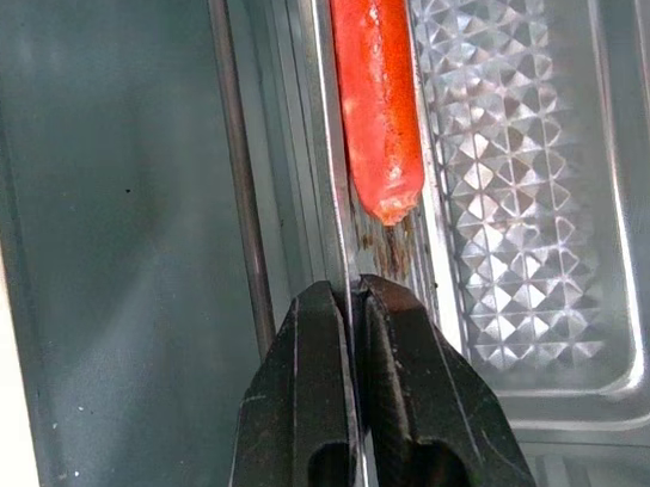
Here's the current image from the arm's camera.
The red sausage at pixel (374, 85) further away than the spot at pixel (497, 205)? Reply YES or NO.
NO
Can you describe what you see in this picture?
Black gripper fingers are closed around a thin metal edge, with a shiny red sausage-like object beside it, a dark flat surface on the left and a silvery panel with a diamond pattern on the right.
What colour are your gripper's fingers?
My gripper's fingers are black.
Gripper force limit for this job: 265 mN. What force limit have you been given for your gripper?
My gripper force limit is 265 mN.
